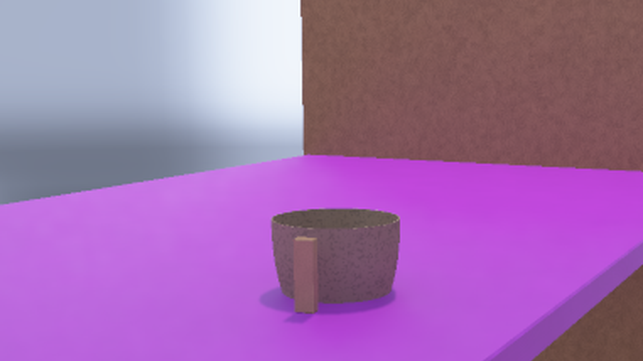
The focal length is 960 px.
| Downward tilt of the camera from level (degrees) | 7 |
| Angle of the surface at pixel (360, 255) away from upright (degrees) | 4 |
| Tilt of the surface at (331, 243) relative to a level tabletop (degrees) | 88 |
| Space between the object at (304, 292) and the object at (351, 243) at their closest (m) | 0.018 |
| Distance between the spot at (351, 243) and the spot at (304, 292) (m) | 0.057 |
